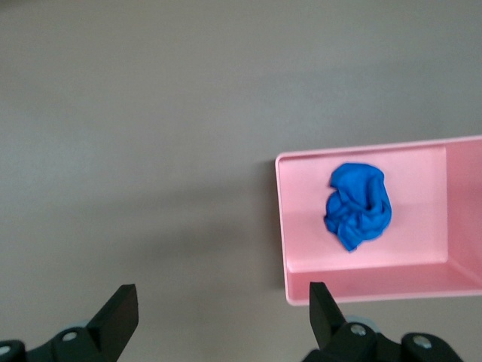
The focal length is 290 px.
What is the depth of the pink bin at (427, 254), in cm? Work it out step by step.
True size ≈ 25.8 cm
Opposite edges: (378, 146), (387, 299)
Apparent size = √((387 − 378)² + (299 − 146)²) = 153 px
Depth = focal length × true size / apparent size = 290 × 25.8 / 153 = 48.9 cm
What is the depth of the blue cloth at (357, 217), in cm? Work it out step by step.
True size ≈ 15.4 cm
Opposite edges: (353, 249), (365, 163)
Apparent size = √((365 − 353)² + (249 − 163)²) = 87 px
Depth = focal length × true size / apparent size = 290 × 15.4 / 87 = 51.3 cm
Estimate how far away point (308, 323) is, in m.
0.565
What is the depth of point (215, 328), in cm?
57.9
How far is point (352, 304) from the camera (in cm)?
55.6
